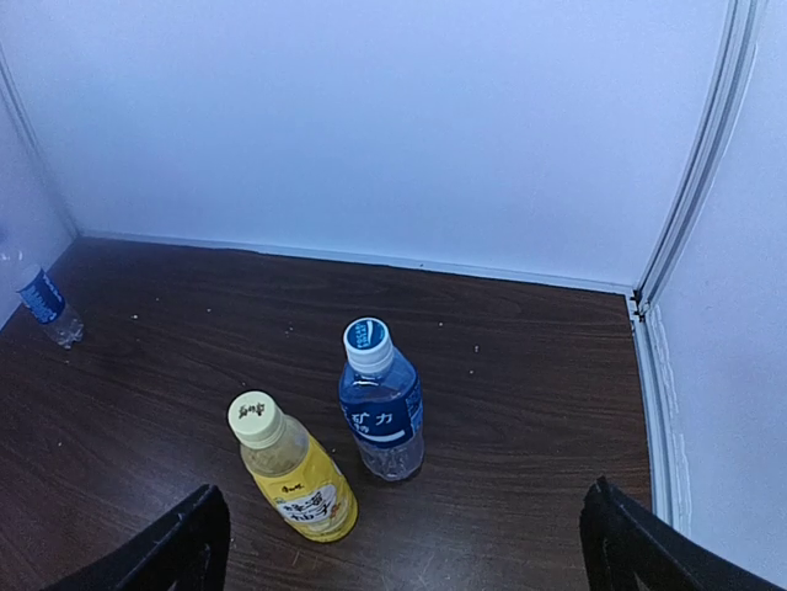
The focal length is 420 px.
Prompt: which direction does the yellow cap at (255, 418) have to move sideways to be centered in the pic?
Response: right

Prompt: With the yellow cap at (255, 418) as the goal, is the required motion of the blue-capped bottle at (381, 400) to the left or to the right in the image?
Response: left

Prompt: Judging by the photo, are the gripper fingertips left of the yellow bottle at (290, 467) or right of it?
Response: right

